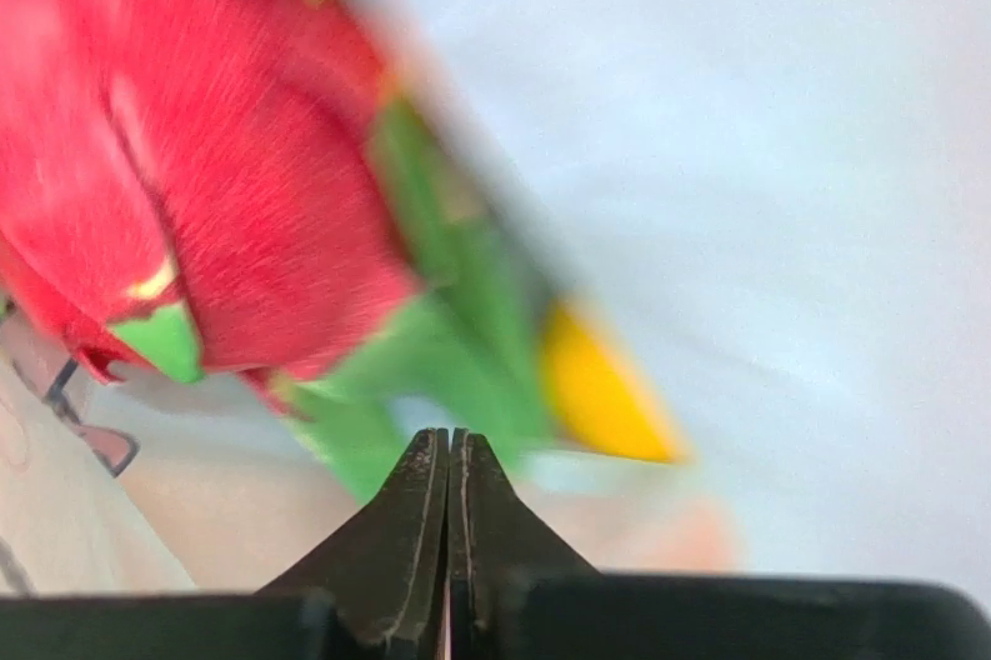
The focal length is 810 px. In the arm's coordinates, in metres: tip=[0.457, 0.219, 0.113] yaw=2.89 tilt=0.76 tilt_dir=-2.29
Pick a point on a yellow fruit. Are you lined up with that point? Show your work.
Yellow fruit: at (609, 413)
Going straight down, the gripper lands at: (321, 358)
Gap right in the picture ≈ 0.093 m
Gap up in the picture ≈ -0.025 m
Picture right, in the arm's axes = (cos(yaw), sin(yaw)) = (cos(2.89), sin(2.89)) = (-0.969, 0.249)
Picture up, in the arm's axes = (-sin(yaw), cos(yaw)) = (-0.249, -0.969)
Move = gap right × picture right + gap up × picture up = 0.093 × (-0.969, 0.249) + (-0.025) × (-0.249, -0.969) = (-0.084, 0.047) m
Goal = tip + move = (0.457, 0.219) + (-0.084, 0.047) = (0.373, 0.266) m
Distance to move = √((-0.084)² + 0.047²) = 0.096 m
Lined up (within 0.02 m)? 0.096 ≥ 0.02, so no
